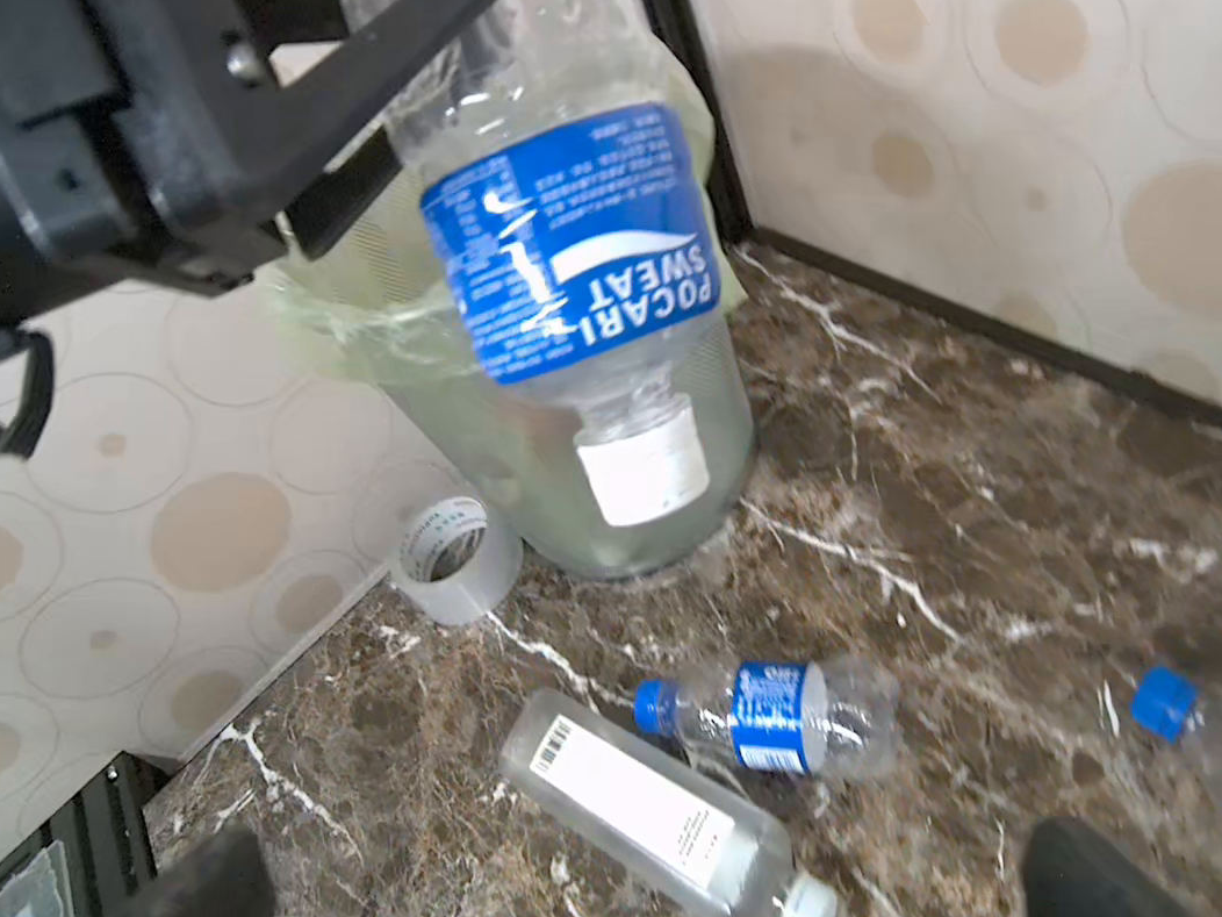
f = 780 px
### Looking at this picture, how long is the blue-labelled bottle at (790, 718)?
15.6 cm

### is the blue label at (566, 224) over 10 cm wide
no

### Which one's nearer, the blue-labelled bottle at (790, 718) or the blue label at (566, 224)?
the blue label

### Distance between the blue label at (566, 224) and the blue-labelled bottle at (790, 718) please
33.6 cm

